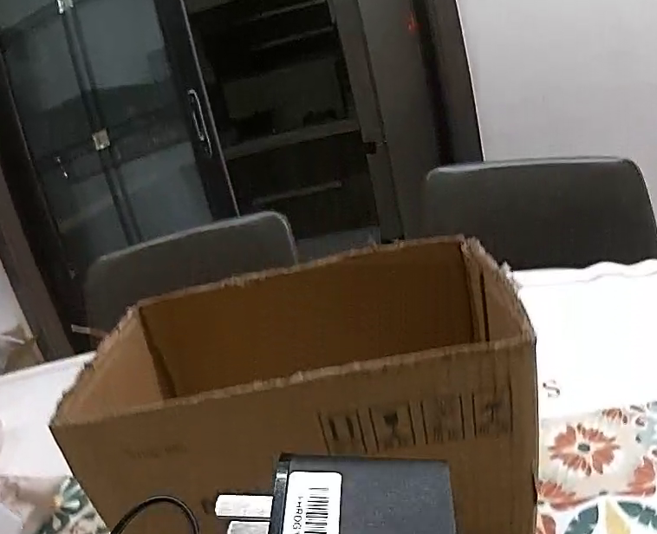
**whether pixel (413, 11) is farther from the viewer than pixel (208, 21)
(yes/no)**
no

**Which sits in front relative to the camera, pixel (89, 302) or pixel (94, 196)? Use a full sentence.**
Of pixel (89, 302) and pixel (94, 196), nearest the camera position is pixel (89, 302).

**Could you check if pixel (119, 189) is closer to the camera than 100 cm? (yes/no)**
no

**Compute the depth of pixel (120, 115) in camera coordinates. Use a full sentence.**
The image puts pixel (120, 115) at a depth of 156 cm.

